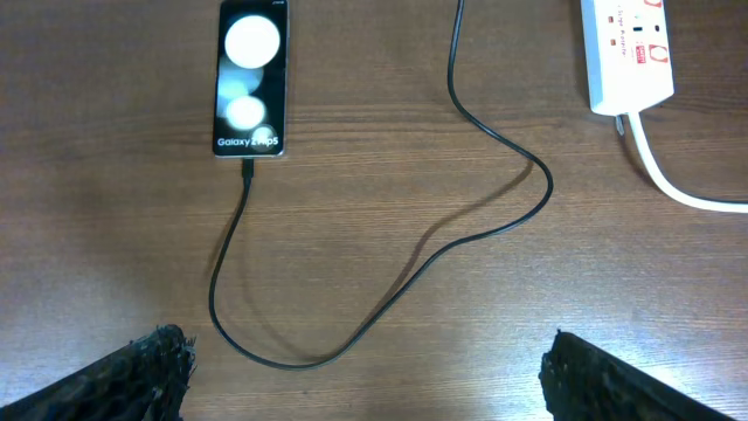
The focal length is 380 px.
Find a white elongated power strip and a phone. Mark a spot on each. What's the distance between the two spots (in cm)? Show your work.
White elongated power strip: pixel (627, 46), depth ≈ 34.4 cm
Phone: pixel (253, 21), depth ≈ 38.5 cm
Gap across the image ≈ 35.7 cm
Depth gap = 38.5 − 34.4 = 4.1 cm
Distance = √(gap across the image² + depth gap²) = √(35.7² + 4.1²) = 35.9 cm
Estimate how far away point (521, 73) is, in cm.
37.3
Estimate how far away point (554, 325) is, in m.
0.339
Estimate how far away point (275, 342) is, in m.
0.348
